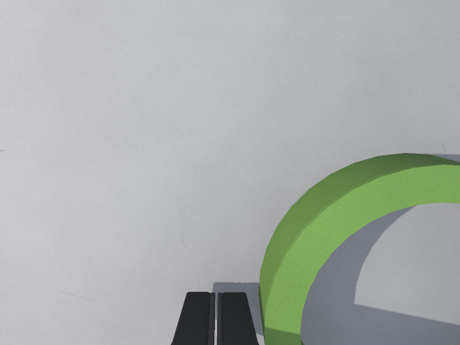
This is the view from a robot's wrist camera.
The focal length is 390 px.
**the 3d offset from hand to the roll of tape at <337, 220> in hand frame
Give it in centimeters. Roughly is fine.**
Reaching the roll of tape means the fingers travel 3 centimeters to the right, 4 centimeters up and 1 centimeter back.

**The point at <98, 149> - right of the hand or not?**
Nope

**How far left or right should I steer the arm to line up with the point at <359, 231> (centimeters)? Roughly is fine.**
The side-to-side move that centers the gripper on the point at <359, 231> is 5 centimeters to the right.

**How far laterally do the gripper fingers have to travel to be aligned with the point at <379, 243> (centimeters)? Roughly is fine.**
Measured left/right from the fingertips, the point at <379, 243> sits 6 centimeters to the right.

